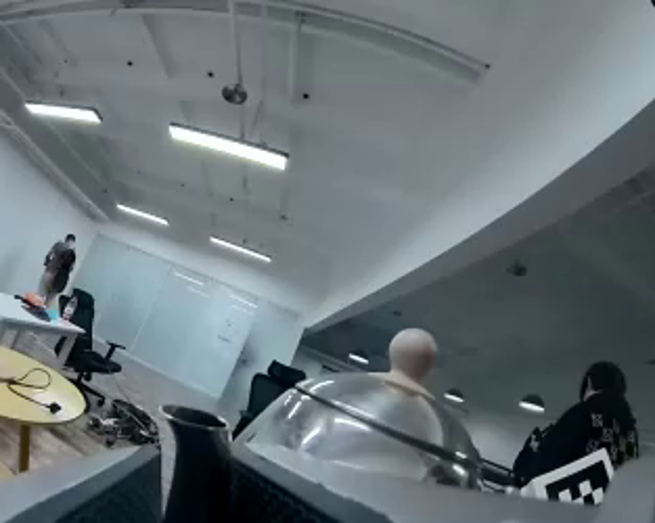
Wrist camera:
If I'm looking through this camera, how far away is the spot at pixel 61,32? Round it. 2.4 meters
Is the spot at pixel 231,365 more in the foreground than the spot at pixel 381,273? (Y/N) N
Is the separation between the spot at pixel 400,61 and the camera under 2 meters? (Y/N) N
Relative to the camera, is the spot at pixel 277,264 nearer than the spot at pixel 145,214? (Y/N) N
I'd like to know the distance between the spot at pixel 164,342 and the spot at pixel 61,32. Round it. 5.5 meters
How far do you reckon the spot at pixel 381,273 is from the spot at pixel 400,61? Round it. 2.0 meters
